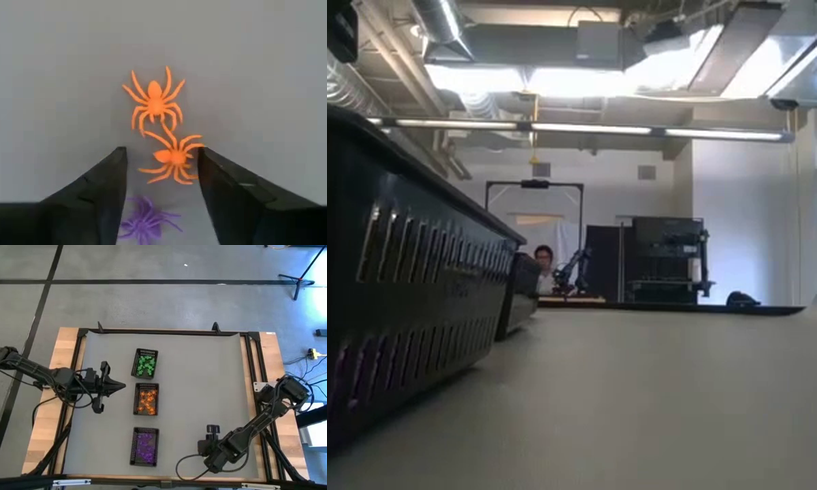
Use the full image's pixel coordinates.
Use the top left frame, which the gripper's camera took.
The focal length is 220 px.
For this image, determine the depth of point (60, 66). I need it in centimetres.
roughly 10 cm
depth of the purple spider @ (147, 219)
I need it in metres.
roughly 0.11 m
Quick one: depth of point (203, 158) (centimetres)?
roughly 10 cm
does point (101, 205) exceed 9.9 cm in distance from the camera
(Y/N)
N
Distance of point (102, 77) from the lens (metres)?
roughly 0.10 m
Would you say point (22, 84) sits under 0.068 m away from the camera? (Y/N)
N
